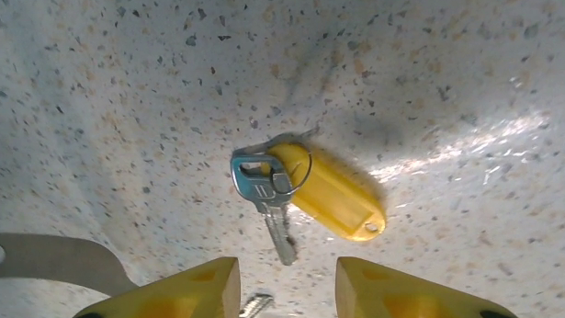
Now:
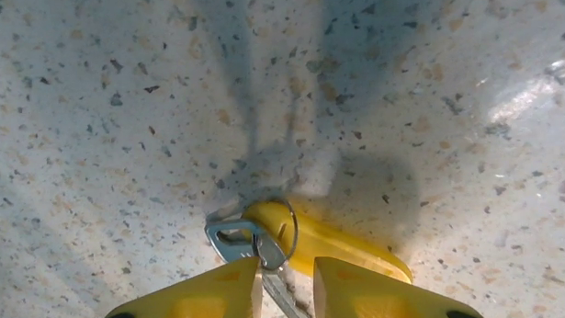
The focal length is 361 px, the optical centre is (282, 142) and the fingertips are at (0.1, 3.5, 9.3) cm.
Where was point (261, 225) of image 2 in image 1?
[280, 161]
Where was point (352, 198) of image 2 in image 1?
[354, 153]
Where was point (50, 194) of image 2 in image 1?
[102, 109]
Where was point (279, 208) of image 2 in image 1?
[299, 149]
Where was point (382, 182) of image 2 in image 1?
[380, 143]
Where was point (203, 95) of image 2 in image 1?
[263, 50]
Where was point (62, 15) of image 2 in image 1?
out of view
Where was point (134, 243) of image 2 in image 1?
[163, 165]
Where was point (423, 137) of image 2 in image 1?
[417, 113]
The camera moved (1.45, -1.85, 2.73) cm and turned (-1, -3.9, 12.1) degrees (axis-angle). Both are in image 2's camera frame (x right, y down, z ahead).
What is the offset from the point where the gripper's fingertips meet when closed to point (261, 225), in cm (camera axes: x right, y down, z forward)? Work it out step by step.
In image 1: (280, 161)
Lens distortion: small
With the camera's turn undone = (280, 161) rotated by (1, 3.9, -12.1) degrees = (308, 152)
Parallax in y = 152 - 225 = -73 px
Pixels from centre = 152 - 142 = 10 px
Depth = (focal length * move down - pixels from centre * move ahead) / parallax = (361 * (-1.85) - 10 * 2.73) / (-73) = (-667.85 - 27.3) / (-73) = -695.15 / (-73) = 9.5 cm
Right of the camera = (x - centre x) * depth / focal length = (261 - 282) * 9.5 / 361 = -0.6 cm
Down from the camera = (y - centre y) * depth / focal length = (225 - 142) * 9.5 / 361 = 2.2 cm
Offset = (right, down, depth) - fingertips = (-0.6, 2.2, 9.5) - (0.1, 3.5, 9.3) = (-0.7, -1.3, 0.2) cm
Would closing now pinch that exact spot? maybe
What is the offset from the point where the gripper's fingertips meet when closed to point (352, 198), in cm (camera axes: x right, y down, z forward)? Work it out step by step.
In image 1: (354, 153)
Lens distortion: small
With the camera's turn undone = (354, 153) rotated by (1, 3.9, -12.1) degrees = (380, 129)
Parallax in y = 129 - 198 = -69 px
Pixels from centre = 129 - 142 = -13 px
Depth = (focal length * move down - pixels from centre * move ahead) / parallax = (361 * (-1.85) - (-13) * 2.73) / (-69) = (-667.85 - (-35.49)) / (-69) = -632.36 / (-69) = 9.2 cm
Right of the camera = (x - centre x) * depth / focal length = (352 - 282) * 9.2 / 361 = 1.8 cm
Down from the camera = (y - centre y) * depth / focal length = (198 - 142) * 9.2 / 361 = 1.4 cm
Offset = (right, down, depth) - fingertips = (1.8, 1.4, 9.2) - (0.1, 3.5, 9.3) = (1.7, -2.1, -0.1) cm
Would closing now pinch that exact spot? no
